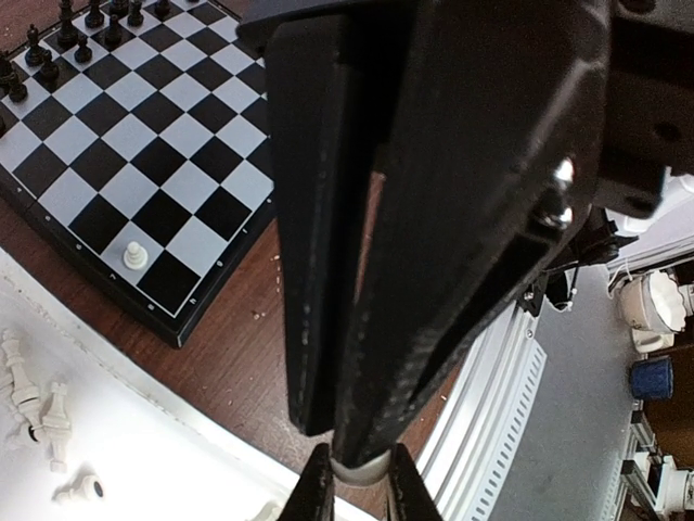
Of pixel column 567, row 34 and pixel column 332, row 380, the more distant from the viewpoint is pixel column 332, row 380.
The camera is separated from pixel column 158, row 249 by 21 centimetres.
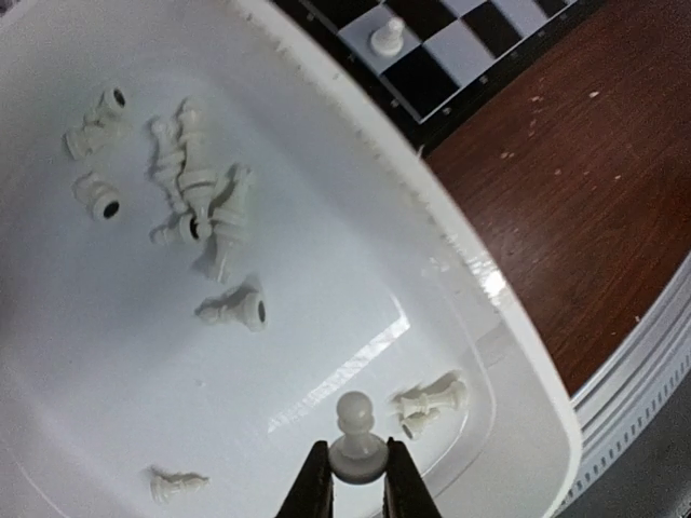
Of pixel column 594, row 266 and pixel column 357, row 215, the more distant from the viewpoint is pixel column 594, row 266.
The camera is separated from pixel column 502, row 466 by 19 centimetres.
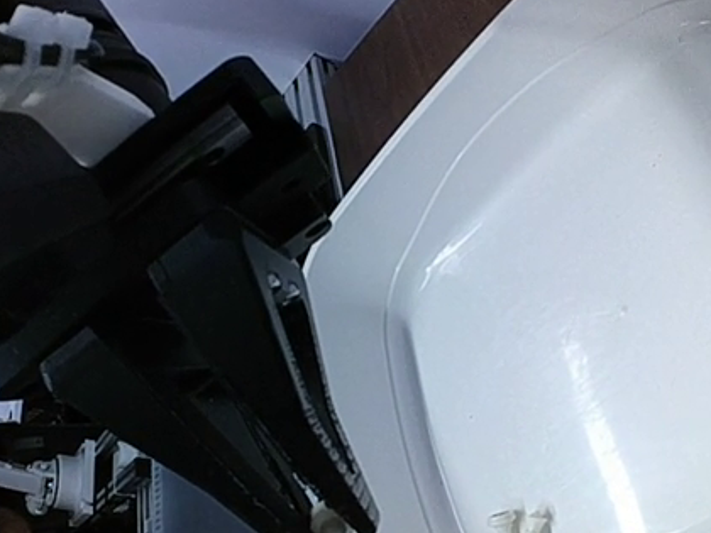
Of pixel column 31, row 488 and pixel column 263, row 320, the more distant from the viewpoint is pixel column 31, row 488.
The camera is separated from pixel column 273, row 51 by 63 centimetres.
